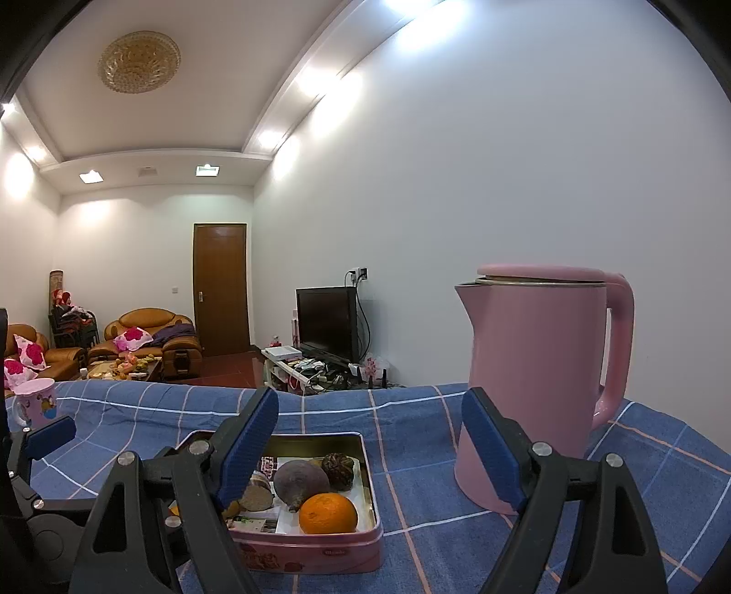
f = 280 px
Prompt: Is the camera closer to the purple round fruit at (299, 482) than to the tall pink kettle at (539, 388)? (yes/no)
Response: no

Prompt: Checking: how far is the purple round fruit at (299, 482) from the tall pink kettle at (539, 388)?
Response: 203 mm

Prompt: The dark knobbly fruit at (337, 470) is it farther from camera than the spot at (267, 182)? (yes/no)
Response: no

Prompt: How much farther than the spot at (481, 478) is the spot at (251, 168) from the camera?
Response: 3284 mm

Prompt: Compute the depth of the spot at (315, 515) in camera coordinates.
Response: 169 mm

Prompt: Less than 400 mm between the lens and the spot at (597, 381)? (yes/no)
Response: yes

